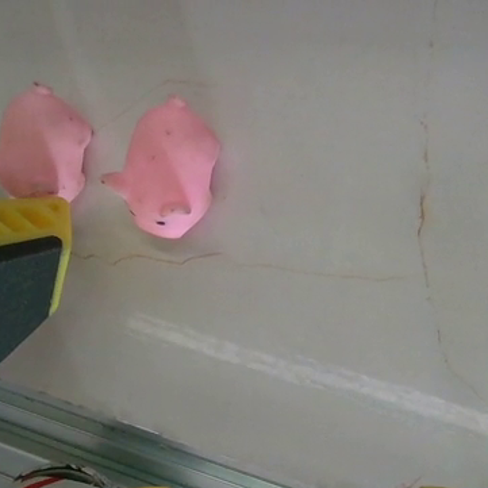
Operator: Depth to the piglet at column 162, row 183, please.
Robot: 17.9 cm.
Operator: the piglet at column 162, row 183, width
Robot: 3.8 cm.
